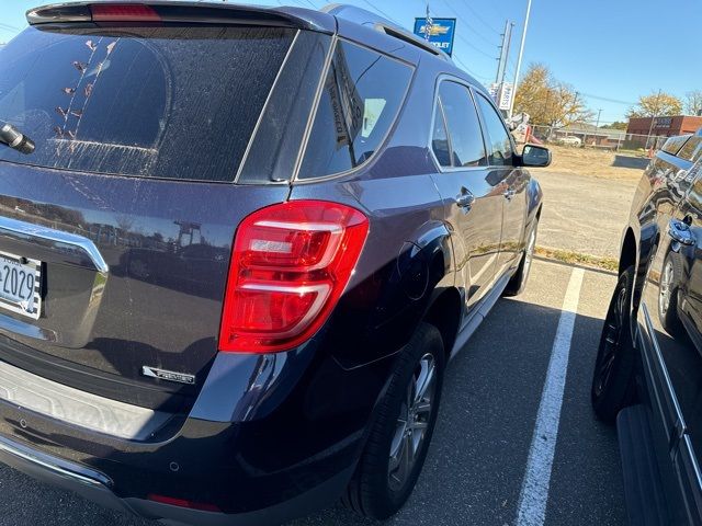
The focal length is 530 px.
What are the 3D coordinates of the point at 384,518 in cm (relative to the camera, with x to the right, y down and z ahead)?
(13, 101, 208)

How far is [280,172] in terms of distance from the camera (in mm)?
1436

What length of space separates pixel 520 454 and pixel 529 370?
100cm

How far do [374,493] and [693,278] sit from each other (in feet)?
4.27

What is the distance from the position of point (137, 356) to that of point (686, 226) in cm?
195

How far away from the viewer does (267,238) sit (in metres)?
1.38

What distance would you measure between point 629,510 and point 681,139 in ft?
8.13

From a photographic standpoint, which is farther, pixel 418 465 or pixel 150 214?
pixel 418 465

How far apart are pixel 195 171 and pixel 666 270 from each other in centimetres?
180

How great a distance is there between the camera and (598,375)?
3117mm

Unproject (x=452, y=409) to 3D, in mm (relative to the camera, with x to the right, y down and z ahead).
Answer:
(582, 839, 3016)

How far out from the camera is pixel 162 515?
146 centimetres

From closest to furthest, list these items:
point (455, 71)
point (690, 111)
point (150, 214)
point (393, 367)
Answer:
point (150, 214) < point (393, 367) < point (455, 71) < point (690, 111)

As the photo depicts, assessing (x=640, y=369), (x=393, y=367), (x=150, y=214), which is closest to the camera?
(x=150, y=214)

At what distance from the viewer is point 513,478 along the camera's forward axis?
97.6 inches

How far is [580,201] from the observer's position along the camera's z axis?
13.5 m

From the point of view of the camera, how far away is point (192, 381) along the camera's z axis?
4.63 feet

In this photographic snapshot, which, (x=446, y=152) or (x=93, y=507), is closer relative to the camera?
(x=93, y=507)

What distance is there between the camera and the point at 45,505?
2.06m

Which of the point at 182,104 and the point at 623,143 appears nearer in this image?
the point at 182,104

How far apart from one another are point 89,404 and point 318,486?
0.70 meters

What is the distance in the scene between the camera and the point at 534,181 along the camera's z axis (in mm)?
4902

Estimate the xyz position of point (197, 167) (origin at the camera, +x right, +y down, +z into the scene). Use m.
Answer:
(-0.42, -0.27, 1.45)
